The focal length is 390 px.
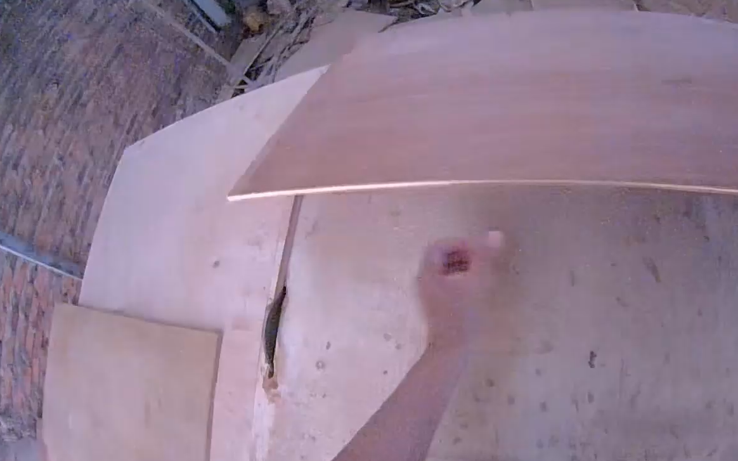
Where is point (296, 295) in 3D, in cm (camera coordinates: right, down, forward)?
(-13.0, 11.3, 68.4)

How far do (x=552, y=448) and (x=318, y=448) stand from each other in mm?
360

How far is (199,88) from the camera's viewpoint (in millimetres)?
2506

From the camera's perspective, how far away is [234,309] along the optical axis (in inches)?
28.62

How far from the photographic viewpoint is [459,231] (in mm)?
590

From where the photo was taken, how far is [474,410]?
0.473m

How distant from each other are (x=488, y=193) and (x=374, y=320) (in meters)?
0.266

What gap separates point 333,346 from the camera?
0.613m

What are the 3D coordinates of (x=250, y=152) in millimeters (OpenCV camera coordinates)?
(-261, -174, 818)

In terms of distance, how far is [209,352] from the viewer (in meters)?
0.713

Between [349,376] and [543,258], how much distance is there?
34.6 centimetres

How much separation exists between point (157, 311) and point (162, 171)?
0.421 m

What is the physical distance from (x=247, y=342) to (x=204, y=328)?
0.134 meters

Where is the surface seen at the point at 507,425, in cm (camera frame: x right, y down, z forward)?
(18.0, 25.8, 44.7)

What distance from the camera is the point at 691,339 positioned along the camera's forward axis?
371 millimetres

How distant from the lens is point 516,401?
0.455 meters

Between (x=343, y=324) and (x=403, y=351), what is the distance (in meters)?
0.114

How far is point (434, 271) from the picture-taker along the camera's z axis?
1.362 ft
